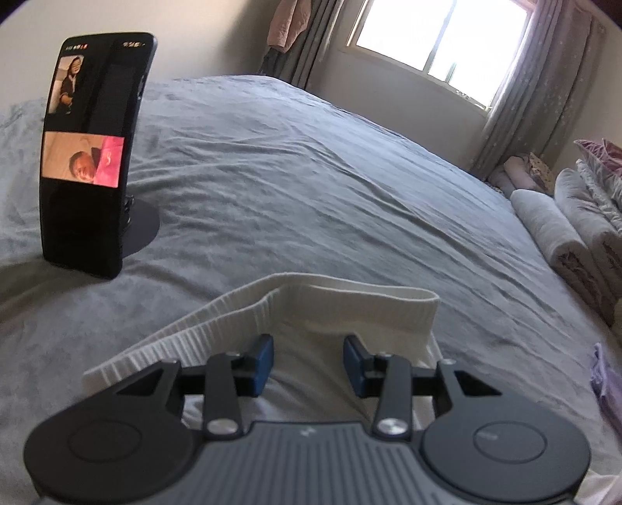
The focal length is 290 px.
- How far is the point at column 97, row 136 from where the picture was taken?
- 5.0 inches
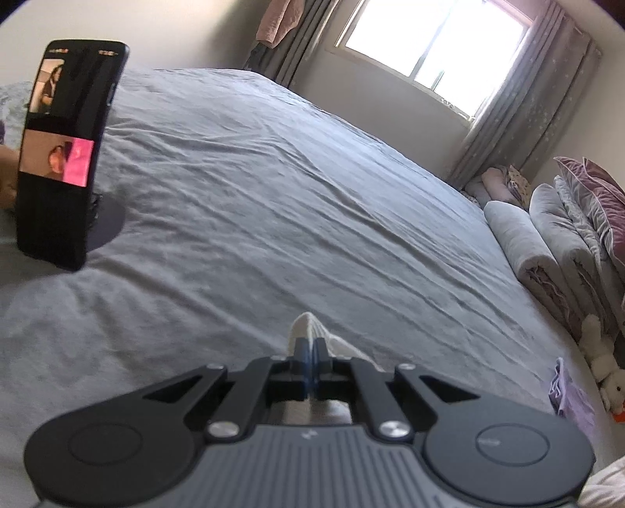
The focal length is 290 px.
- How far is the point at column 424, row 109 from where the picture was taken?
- 78.9 inches
